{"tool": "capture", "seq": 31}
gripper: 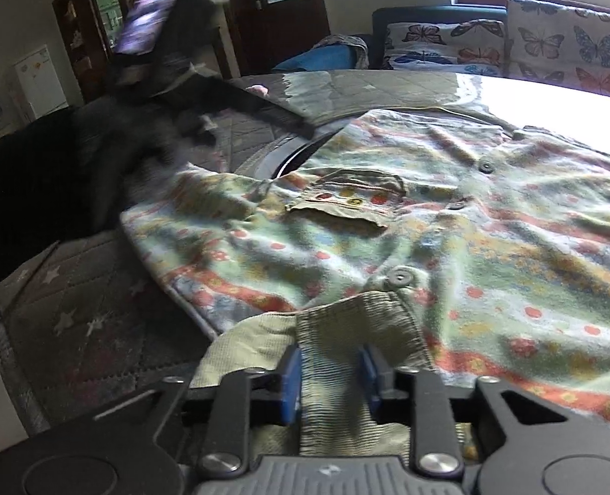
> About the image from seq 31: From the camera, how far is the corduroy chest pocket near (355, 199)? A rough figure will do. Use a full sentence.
Looking through the camera, the corduroy chest pocket near (355, 199) is about 29cm away.
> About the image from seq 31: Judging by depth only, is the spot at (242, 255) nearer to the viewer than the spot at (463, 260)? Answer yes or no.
No
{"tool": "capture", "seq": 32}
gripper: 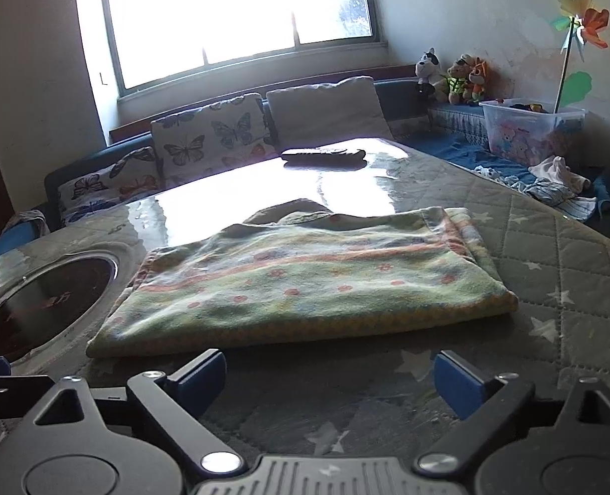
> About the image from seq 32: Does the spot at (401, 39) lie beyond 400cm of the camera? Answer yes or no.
No
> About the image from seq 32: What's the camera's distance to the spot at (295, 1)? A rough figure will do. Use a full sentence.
The spot at (295, 1) appears at a camera distance of 248cm.
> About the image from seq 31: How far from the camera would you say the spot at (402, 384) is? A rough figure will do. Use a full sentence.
Measured from the camera, the spot at (402, 384) is 9cm away.
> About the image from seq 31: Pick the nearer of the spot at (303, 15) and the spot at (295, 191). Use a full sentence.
Looking at the spot at (303, 15) and the spot at (295, 191), what sits nearer the lens is the spot at (295, 191).
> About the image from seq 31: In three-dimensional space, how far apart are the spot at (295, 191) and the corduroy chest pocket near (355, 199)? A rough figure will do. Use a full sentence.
A string stretched from the spot at (295, 191) to the corduroy chest pocket near (355, 199) would measure 5cm.
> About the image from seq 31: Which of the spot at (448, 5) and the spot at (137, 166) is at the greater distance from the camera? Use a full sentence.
From the camera's viewpoint, the farther of the spot at (448, 5) and the spot at (137, 166) is the spot at (448, 5).
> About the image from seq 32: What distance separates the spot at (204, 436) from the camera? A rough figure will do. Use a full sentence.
The spot at (204, 436) appears at a camera distance of 6cm.
